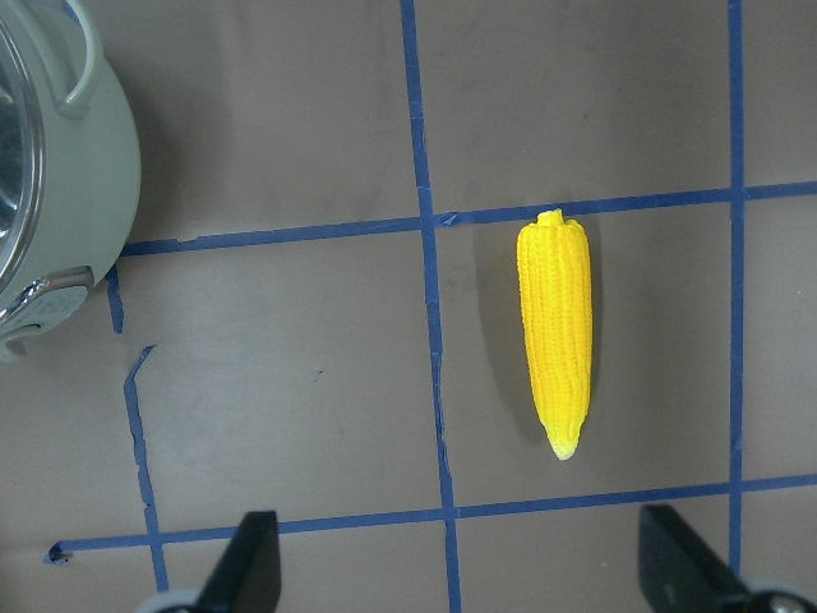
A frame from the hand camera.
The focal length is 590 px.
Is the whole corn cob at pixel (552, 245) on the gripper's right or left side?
Right, as far as I can tell.
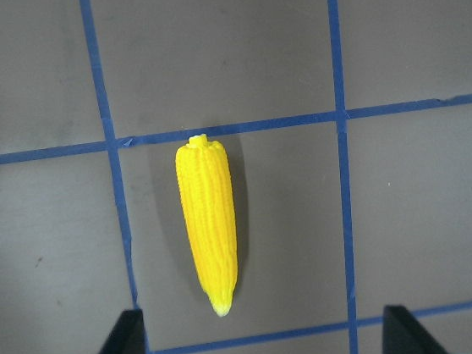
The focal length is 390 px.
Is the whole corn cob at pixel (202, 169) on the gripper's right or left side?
Left, as far as I can tell.
